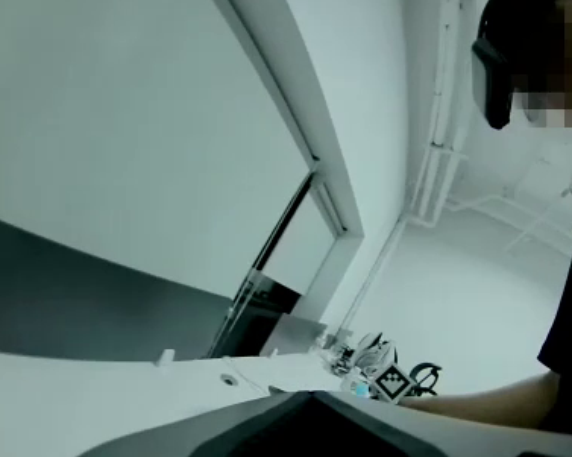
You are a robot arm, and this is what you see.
### Is the spot at pixel <363, 76> farther from the camera than the spot at pixel <358, 283>, or is it the other way around?
[A] the spot at pixel <363, 76> [B] the spot at pixel <358, 283>
B

### 1600 mm — is the spot at pixel <407, 287> closer than that to the camera?
[A] Yes [B] No
B

### What's the depth to the spot at pixel <214, 141>?
[A] 712 mm [B] 1538 mm [C] 3321 mm [D] 7173 mm
A

